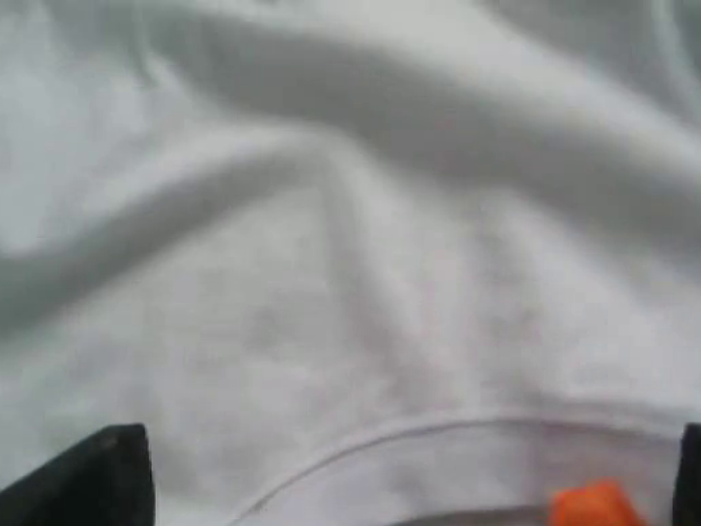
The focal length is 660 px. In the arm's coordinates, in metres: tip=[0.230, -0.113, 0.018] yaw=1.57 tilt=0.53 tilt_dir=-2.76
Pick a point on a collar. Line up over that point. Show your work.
Collar: pixel (426, 448)
Spot straight below the gripper: (452, 451)
Offset right in the image ≈ -0.006 m
Offset up in the image ≈ 0.000 m
Image right, in the arm's axes = (cos(yaw), sin(yaw)) = (cos(1.57), sin(1.57)) = (0.001, 1.000)
Image up, in the arm's axes = (-sin(yaw), cos(yaw)) = (-1.000, 0.001)
Move = offset right · image right + offset up · image up = -0.006 · (0.001, 1.000) + 0.000 · (-1.000, 0.001) = (0.000, -0.006) m
New position = tip + move = (0.230, -0.113) + (0.000, -0.006) = (0.230, -0.119) m
Distance to move = √(0.000² + (-0.006)²) = 0.006 m
Lined up to begin with (within 0.02 m)? 0.006 < 0.02, so yes
